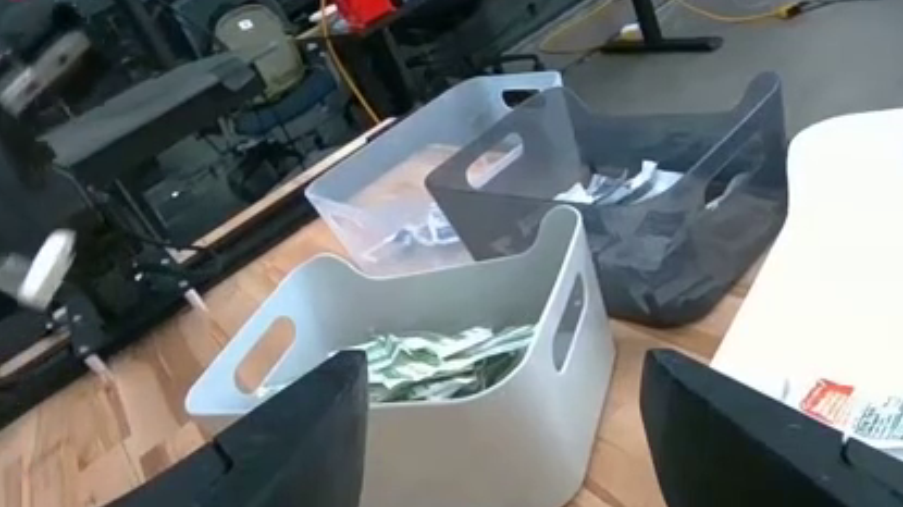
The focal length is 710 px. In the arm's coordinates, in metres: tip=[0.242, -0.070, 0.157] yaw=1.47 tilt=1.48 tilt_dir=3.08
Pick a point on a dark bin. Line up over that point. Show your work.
Dark bin: at (679, 242)
Spot straight below the gripper: below the image
Error right in the image ≈ 0.060 m
Error up in the image ≈ 0.249 m
Image right, in the arm's axes = (cos(yaw), sin(yaw)) = (cos(1.47), sin(1.47)) = (0.101, 0.995)
Image up, in the arm's axes = (-sin(yaw), cos(yaw)) = (-0.995, 0.101)
Move = error right × image right + error up × image up = 0.060 × (0.101, 0.995) + 0.249 × (-0.995, 0.101) = (-0.242, 0.085) m
Target = tip + move = (0.242, -0.070) + (-0.242, 0.085) = (0.000, 0.015) m
Length of the move = √((-0.242)² + 0.085²) = 0.256 m
Lined up before moving (within 0.02 m)? 0.256 ≥ 0.02, so no
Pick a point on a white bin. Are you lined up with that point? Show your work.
White bin: at (481, 458)
Spot straight below the gripper: below the image
Error right in the image ≈ -0.057 m
Error up in the image ≈ 0.134 m
Image right, in the arm's axes = (cos(yaw), sin(yaw)) = (cos(1.47), sin(1.47)) = (0.101, 0.995)
Image up, in the arm's axes = (-sin(yaw), cos(yaw)) = (-0.995, 0.101)
Move = error right × image right + error up × image up = -0.057 × (0.101, 0.995) + 0.134 × (-0.995, 0.101) = (-0.139, -0.043) m
Target = tip + move = (0.242, -0.070) + (-0.139, -0.043) = (0.103, -0.113) m
Length of the move = √((-0.139)² + (-0.043)²) = 0.145 m
Lined up (within 0.02 m)? 0.145 ≥ 0.02, so no
